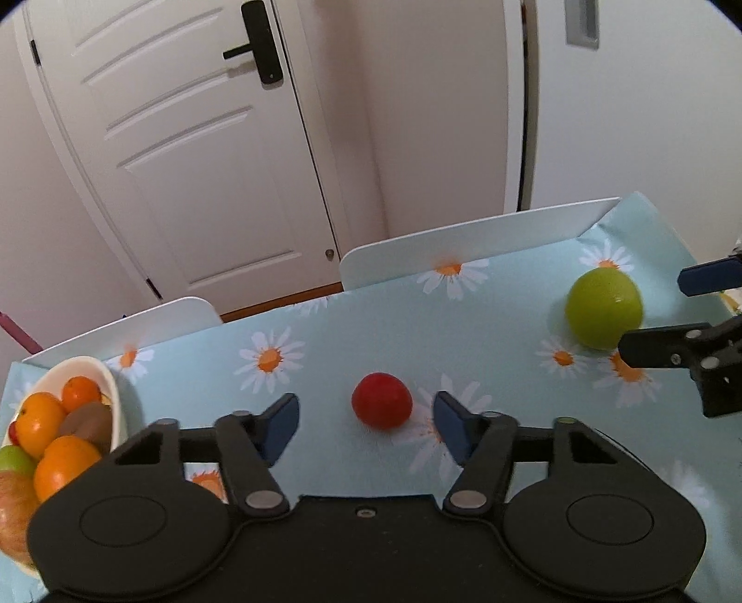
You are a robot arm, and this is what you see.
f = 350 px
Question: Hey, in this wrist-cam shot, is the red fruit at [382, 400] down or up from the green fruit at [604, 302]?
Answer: down

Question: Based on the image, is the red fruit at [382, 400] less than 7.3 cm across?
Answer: Yes.

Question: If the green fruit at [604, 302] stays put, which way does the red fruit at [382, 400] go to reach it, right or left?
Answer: right

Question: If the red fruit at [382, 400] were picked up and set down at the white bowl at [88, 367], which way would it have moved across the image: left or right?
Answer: left

